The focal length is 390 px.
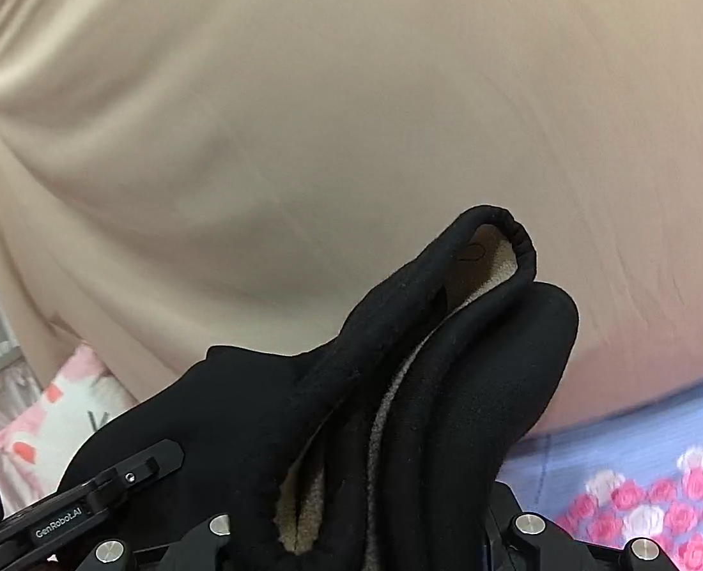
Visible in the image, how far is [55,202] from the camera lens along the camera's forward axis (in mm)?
414

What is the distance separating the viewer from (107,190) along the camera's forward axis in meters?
0.342

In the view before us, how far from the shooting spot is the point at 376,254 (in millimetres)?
276

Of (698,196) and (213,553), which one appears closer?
(213,553)

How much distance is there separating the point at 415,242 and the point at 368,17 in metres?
0.159

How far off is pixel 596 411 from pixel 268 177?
13.50 inches

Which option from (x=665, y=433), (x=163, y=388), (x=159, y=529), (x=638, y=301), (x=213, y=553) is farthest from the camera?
(x=163, y=388)

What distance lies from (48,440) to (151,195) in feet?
2.032

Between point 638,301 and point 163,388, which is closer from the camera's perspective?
point 638,301

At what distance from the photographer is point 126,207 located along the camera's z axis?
0.343 metres

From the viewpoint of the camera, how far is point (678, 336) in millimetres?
227

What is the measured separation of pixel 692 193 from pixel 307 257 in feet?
0.920

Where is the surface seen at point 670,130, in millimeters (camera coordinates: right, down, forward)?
(195, -111, 177)

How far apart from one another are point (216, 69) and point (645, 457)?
0.475 meters

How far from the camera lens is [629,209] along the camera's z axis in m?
0.206

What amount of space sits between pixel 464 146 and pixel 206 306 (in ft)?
0.863

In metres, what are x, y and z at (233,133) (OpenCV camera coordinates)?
(-0.088, -0.117, 0.275)

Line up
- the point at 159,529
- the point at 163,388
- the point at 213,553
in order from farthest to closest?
1. the point at 163,388
2. the point at 159,529
3. the point at 213,553

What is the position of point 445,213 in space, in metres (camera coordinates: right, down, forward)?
(0.060, -0.048, 0.250)

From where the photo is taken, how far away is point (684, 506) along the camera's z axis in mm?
185

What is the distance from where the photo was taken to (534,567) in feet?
0.187

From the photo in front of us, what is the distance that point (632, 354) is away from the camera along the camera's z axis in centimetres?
24.5

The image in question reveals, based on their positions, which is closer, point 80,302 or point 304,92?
point 304,92
